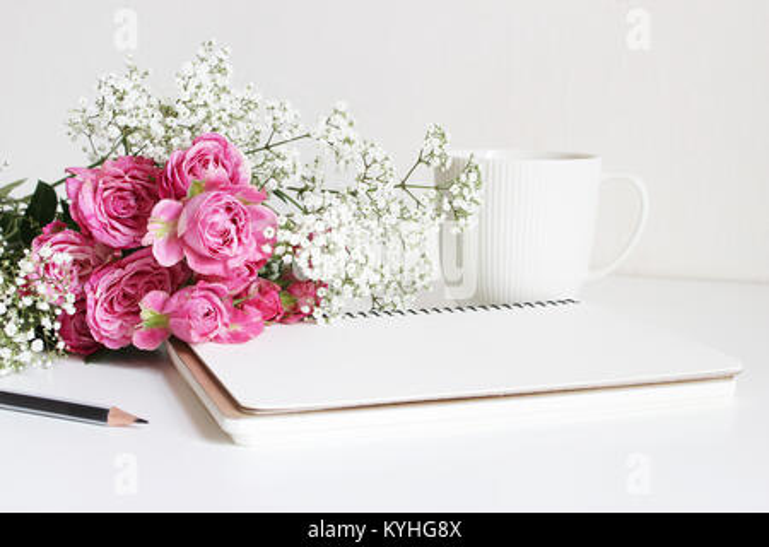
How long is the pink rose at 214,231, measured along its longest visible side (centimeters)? 5.7cm
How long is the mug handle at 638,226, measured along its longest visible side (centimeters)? 5.6cm
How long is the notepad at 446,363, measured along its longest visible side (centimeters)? 22.7cm
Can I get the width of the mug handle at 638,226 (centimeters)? 3.2cm
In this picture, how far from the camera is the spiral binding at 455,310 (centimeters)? 69.9cm
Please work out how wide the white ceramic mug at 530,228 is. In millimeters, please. 86mm
